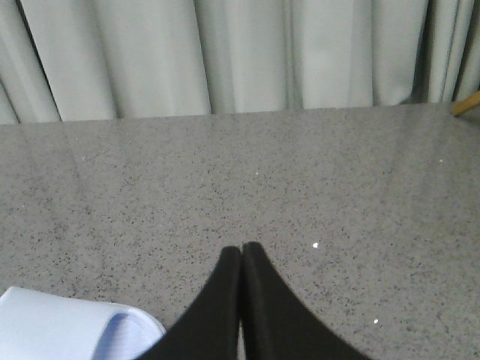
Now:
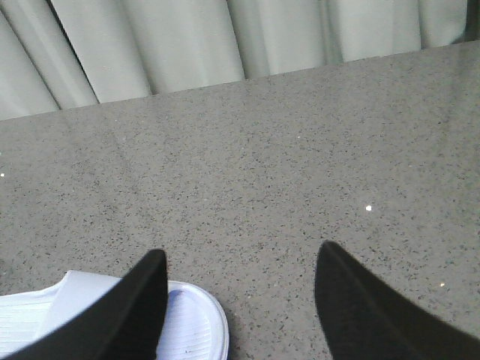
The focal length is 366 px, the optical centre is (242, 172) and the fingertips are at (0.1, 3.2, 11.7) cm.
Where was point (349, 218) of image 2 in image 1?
[297, 253]
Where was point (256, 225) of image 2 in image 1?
[208, 254]
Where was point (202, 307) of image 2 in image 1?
[147, 331]
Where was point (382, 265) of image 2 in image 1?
[323, 300]
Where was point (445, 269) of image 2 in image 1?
[380, 307]
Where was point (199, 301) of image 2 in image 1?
[144, 326]
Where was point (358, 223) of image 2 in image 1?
[305, 258]
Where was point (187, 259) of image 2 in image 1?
[136, 284]
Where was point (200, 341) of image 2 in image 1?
out of view
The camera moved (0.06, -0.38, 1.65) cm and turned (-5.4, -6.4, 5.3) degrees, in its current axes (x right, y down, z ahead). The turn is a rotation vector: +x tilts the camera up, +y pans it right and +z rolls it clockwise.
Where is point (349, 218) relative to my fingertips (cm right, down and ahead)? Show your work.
Match in image 1: (297, 253)
Lens distortion: small
Without the rotation = (297, 253) rotated by (5.4, 6.4, -5.3) degrees = (344, 212)
Disparity in y = 212 - 218 = -6 px, too small to triangulate
Estimated depth ~ 35.0 cm
Right of the camera = (x - centre x) * depth / focal length = (349 - 242) * 35.0 / 366 = 10.2 cm
Down from the camera = (y - centre y) * depth / focal length = (218 - 172) * 35.0 / 366 = 4.4 cm
Offset = (right, down, depth) - fingertips = (10.2, 4.4, 35.0) - (0.1, 3.2, 11.7) = (10.1, 1.2, 23.3) cm
Is that point where the fingertips would close? no
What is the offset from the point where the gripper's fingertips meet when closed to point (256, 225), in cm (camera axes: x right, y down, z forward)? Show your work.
Match in image 1: (208, 254)
Lens distortion: small
Without the rotation = (208, 254) rotated by (5.4, 6.4, -5.3) degrees = (255, 219)
Disparity in y = 219 - 225 = -6 px, too small to triangulate
Estimated depth ~ 36.5 cm
Right of the camera = (x - centre x) * depth / focal length = (256 - 242) * 36.5 / 366 = 1.4 cm
Down from the camera = (y - centre y) * depth / focal length = (225 - 172) * 36.5 / 366 = 5.3 cm
Offset = (right, down, depth) - fingertips = (1.4, 5.3, 36.5) - (0.1, 3.2, 11.7) = (1.3, 2.1, 24.8) cm
Is that point where the fingertips would close? no
